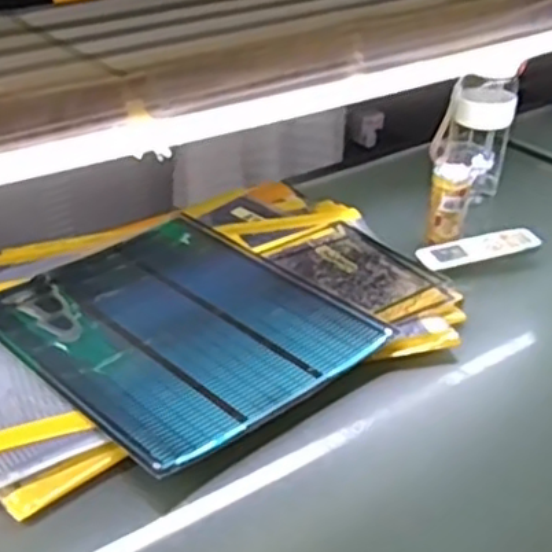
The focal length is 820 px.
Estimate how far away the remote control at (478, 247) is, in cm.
110.7
